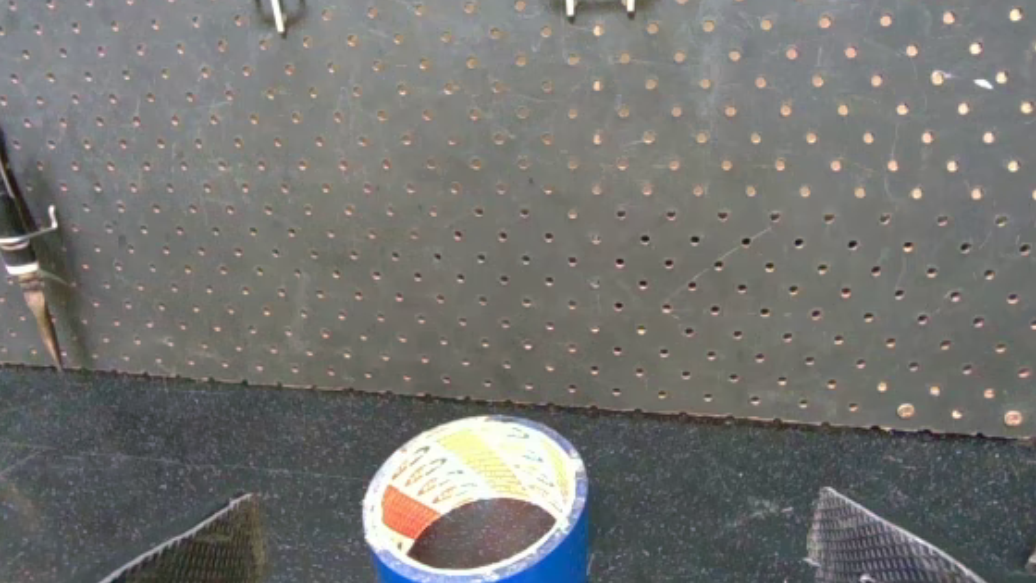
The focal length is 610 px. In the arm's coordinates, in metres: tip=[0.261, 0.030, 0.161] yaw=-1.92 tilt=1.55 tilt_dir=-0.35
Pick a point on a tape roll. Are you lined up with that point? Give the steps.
Tape roll: at (476, 520)
Going straight down, the gripper lands: below the picture
Gap right in the picture ≈ -0.039 m
Gap up in the picture ≈ 0.135 m
Picture right, in the arm's axes = (cos(yaw), sin(yaw)) = (cos(-1.92), sin(-1.92)) = (-0.342, -0.940)
Picture up, in the arm's axes = (-sin(yaw), cos(yaw)) = (0.940, -0.342)
Move = gap right · picture right + gap up · picture up = -0.039 · (-0.342, -0.940) + 0.135 · (0.940, -0.342) = (0.140, -0.010) m
Target = tip + move = (0.261, 0.030) + (0.140, -0.010) = (0.401, 0.020) m
Distance to move = √(0.140² + (-0.010)²) = 0.140 m
Lined up (within 0.02 m)? 0.140 ≥ 0.02, so no
